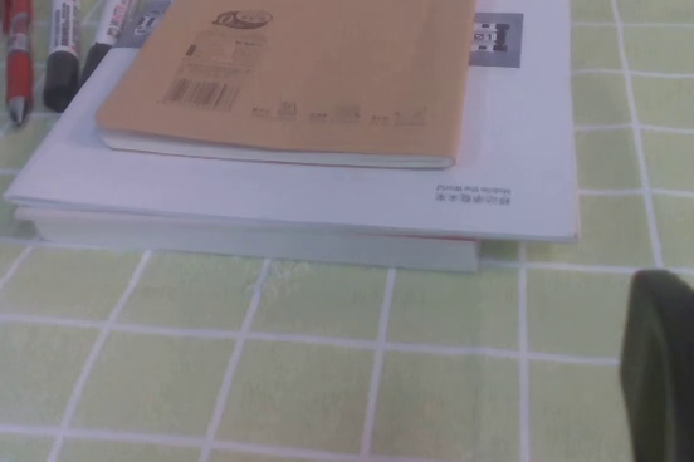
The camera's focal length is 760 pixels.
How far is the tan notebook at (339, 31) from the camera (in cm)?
34.8
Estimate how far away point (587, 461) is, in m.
0.22
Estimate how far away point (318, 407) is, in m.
0.24
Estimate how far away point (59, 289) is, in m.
0.28
